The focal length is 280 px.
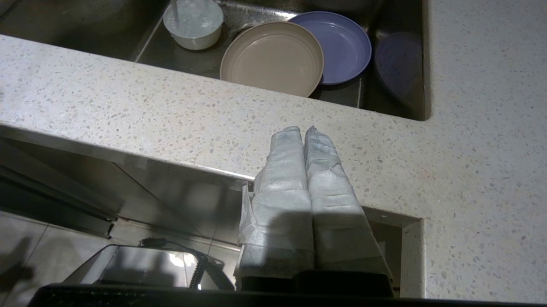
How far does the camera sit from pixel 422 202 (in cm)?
23.2

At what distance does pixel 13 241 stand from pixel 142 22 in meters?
0.97

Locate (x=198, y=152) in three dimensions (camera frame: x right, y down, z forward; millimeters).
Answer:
(-68, -3, 241)

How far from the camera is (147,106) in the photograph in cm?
25.8

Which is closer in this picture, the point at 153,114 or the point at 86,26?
the point at 153,114

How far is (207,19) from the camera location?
547 mm

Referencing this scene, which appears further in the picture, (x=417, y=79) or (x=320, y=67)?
(x=320, y=67)

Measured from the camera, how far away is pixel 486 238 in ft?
0.73

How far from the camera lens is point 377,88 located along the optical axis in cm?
44.1

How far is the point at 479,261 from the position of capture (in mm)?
214

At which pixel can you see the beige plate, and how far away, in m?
[272,57], 0.517 m

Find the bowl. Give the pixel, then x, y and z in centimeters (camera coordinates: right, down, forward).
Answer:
(194,24), at (-16.2, -26.5, 54.8)

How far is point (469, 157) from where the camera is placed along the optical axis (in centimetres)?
25.1

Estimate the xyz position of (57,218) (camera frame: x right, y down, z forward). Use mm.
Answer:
(-569, 162, 711)

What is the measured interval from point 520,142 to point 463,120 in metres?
0.05

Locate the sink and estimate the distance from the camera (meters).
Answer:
(402, 72), 0.355 meters

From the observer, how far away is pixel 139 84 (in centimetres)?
26.9

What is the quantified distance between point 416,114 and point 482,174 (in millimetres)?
84

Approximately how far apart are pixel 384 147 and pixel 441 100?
8.6 centimetres

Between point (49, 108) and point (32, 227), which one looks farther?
point (32, 227)

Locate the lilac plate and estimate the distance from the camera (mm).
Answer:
[341, 44], 558 mm
